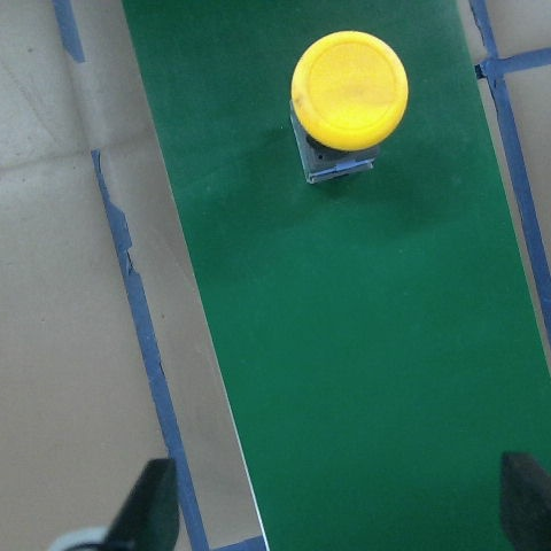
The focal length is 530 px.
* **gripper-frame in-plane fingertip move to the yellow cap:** right: 7 millimetres / up: 123 millimetres
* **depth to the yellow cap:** 192 millimetres
